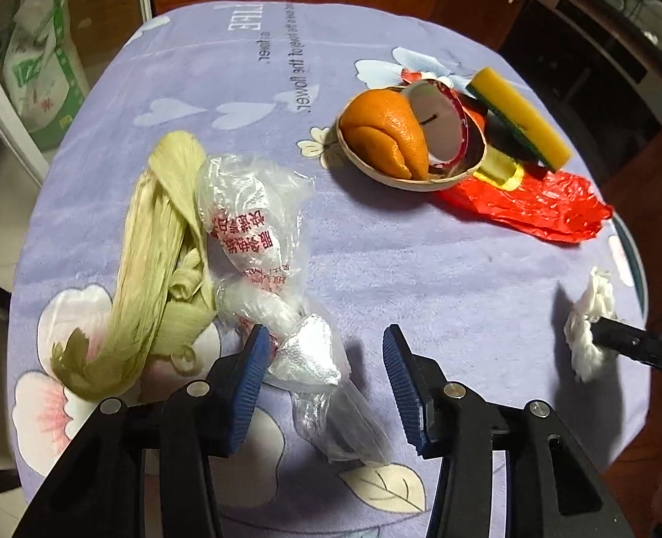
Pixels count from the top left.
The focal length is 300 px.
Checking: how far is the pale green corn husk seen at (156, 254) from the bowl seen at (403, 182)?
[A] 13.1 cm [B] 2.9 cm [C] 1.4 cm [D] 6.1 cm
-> [A]
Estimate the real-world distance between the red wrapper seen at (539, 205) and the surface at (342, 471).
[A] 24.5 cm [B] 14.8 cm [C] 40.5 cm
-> [A]
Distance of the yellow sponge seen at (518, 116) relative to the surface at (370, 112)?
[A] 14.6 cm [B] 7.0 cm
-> [A]
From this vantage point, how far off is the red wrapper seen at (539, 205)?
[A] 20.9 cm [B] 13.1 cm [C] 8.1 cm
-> [A]
